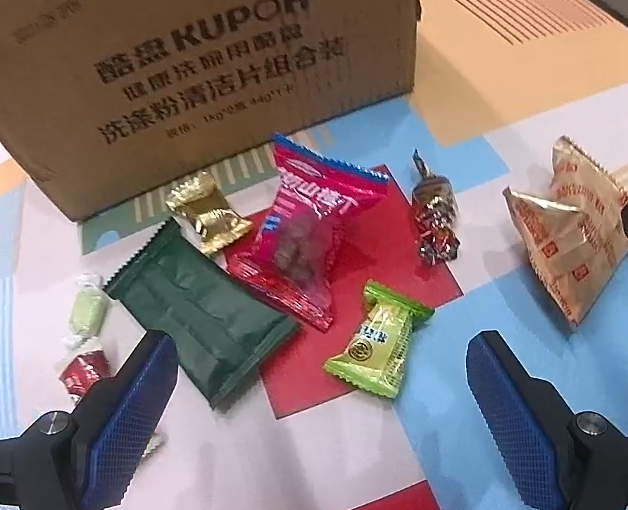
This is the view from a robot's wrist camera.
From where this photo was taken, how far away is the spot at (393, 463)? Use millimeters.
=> about 158 mm
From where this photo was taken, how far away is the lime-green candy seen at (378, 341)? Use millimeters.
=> about 170 mm
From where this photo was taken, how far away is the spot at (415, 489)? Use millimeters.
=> about 151 mm
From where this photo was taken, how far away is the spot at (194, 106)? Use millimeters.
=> about 206 mm
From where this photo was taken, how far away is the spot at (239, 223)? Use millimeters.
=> about 217 mm
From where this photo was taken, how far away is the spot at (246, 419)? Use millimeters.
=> about 176 mm
